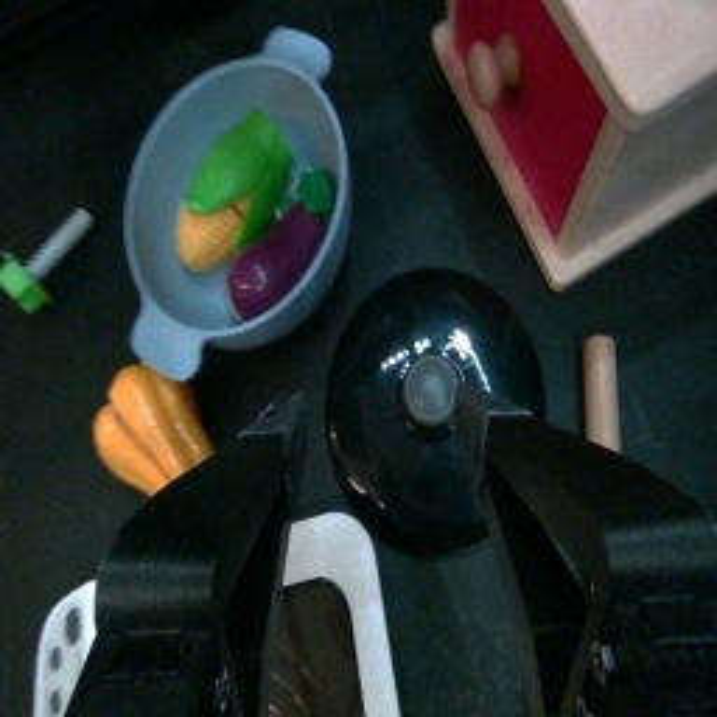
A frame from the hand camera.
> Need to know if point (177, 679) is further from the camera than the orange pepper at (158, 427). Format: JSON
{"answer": false}
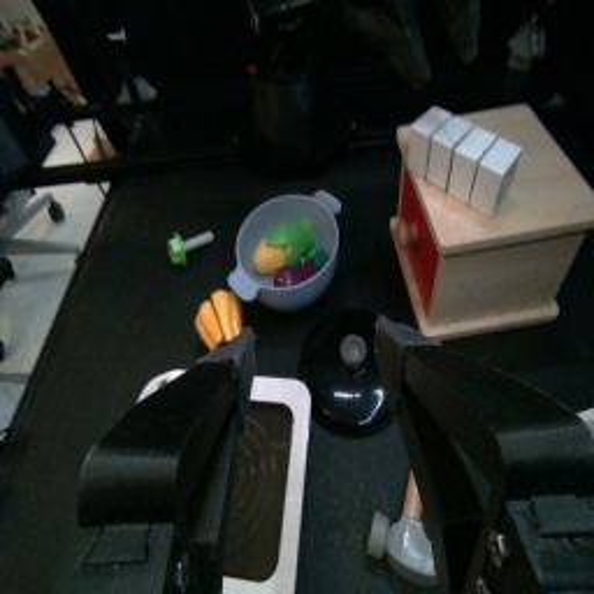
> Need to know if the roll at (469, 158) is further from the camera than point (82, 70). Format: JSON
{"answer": false}
